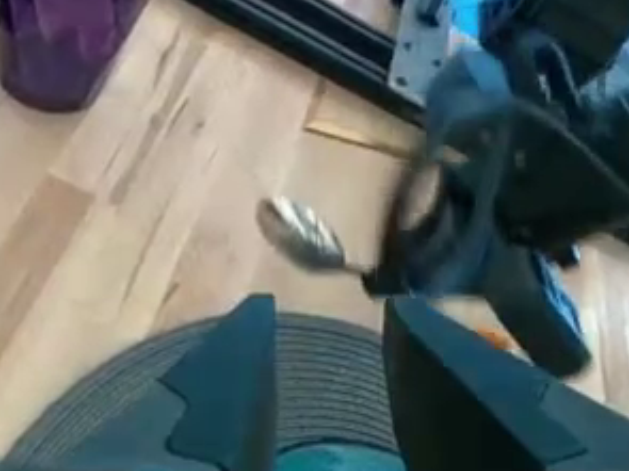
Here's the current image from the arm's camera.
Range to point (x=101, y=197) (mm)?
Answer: 392 mm
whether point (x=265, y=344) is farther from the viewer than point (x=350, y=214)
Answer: no
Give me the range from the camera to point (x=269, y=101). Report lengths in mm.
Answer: 507 mm
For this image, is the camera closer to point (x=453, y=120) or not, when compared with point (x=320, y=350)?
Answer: yes
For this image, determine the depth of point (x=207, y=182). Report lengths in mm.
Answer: 436 mm
